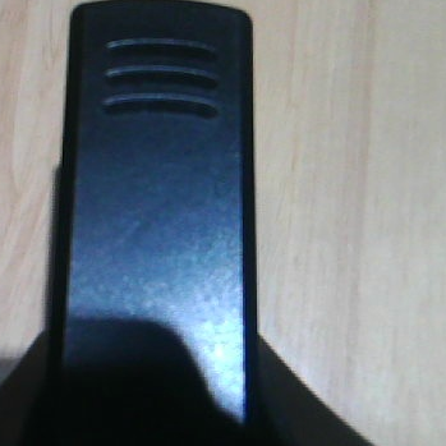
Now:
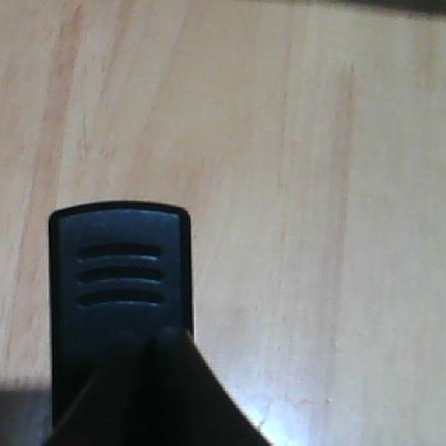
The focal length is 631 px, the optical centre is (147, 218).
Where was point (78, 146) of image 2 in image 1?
[43, 51]
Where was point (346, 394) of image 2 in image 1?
[373, 351]
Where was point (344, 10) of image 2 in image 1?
out of view
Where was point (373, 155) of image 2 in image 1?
[400, 71]
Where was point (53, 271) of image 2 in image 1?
moved
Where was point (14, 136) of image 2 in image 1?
out of view
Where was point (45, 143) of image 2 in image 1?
[1, 47]
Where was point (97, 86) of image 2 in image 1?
out of view
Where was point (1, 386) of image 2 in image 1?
out of view
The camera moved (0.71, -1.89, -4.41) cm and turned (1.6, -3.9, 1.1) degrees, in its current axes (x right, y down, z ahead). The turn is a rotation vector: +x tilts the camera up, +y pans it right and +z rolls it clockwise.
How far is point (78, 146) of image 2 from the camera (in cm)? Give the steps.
Same point in image 1: (43, 51)
Lens distortion: small
Without the rotation = (43, 51) rotated by (-1.6, 3.9, -1.1) degrees = (84, 73)
Shift in y = 73 − 146 = -73 px
Pixels from centre = 73 − 218 = -145 px
Depth = (focal length × move down − pixels from centre × move ahead) ÷ shift = (631 × (-1.89) − (-145) × (-4.41)) ÷ (-73) = (-1192.59 − 639.45) ÷ (-73) = -1832.04 ÷ (-73) = 25.1 cm
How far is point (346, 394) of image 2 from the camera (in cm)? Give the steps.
Same point in image 1: (373, 351)
Lens distortion: small
Without the rotation = (373, 351) rotated by (-1.6, 3.9, -1.1) degrees = (427, 369)
Shift in x = 427 − 346 = 81 px
Pixels from centre = 427 − 147 = 280 px
Depth = (focal length × move right − pixels from centre × move ahead) ÷ shift = (631 × 0.71 − 280 × (-4.41)) ÷ 81 = (448.01 − (-1234.8)) ÷ 81 = 1682.81 ÷ 81 = 20.8 cm
